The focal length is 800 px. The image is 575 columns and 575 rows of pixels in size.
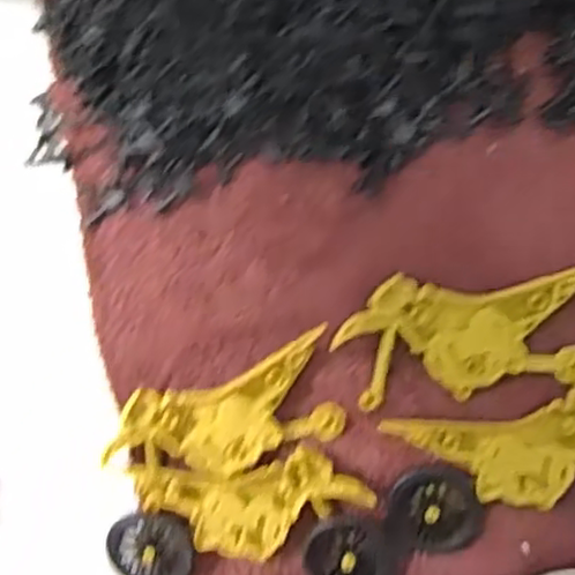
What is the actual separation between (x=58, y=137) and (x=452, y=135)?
0.16 metres

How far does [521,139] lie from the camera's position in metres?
0.32

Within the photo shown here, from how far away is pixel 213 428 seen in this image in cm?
34.2

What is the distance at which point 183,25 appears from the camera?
29.1cm

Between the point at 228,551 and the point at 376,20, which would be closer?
the point at 376,20

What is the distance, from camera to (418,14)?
288 millimetres

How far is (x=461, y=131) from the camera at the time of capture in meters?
0.31

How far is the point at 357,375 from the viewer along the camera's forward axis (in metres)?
0.34

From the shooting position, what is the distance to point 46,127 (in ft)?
1.09

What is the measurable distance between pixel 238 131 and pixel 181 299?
7.3cm

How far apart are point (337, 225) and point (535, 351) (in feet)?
0.32

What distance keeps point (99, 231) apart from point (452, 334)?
0.15 m

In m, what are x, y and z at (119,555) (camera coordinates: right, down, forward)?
(-0.072, 0.115, 0.353)

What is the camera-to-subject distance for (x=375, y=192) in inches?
12.69

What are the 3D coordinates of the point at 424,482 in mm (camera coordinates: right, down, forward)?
(57, 81, 343)

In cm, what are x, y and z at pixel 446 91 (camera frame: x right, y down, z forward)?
(6.1, -7.5, 30.4)

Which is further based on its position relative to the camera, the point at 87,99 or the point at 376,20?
the point at 87,99

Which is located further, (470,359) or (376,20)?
(470,359)

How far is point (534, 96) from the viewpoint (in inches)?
12.43

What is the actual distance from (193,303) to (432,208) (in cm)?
10.4

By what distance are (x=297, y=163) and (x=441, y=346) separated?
3.74 inches
